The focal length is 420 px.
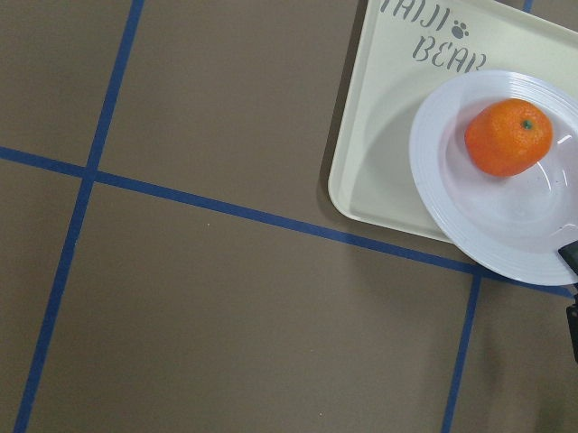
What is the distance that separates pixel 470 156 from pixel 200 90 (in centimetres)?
27.9

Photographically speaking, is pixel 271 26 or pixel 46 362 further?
pixel 271 26

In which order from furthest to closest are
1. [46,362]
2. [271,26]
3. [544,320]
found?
[544,320], [271,26], [46,362]

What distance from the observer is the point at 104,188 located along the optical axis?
15.04 inches

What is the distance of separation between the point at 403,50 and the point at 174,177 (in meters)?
0.27

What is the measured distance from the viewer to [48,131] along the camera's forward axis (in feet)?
1.23

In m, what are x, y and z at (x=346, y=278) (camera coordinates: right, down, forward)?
(0.057, 0.060, 0.421)

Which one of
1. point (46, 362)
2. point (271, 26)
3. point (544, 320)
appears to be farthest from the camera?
point (544, 320)

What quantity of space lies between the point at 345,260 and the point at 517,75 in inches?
10.35

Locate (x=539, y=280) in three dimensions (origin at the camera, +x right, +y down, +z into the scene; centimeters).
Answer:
(23.7, 5.9, 39.8)

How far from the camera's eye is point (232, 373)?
39.6cm

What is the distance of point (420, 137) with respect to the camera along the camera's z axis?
410 millimetres

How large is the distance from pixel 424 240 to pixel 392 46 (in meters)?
0.21

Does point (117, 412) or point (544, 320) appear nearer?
point (117, 412)

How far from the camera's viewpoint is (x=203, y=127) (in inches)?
15.80

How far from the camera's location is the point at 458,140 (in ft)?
1.41

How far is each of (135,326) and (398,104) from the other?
0.34 metres

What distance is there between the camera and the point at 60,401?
0.37 m

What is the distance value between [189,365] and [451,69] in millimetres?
405

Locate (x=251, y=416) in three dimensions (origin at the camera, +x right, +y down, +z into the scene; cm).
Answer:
(-3.6, 18.7, 39.7)

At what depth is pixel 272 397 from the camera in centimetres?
40.2

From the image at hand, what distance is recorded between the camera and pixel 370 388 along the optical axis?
1.378ft

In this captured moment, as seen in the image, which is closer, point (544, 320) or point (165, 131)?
point (165, 131)
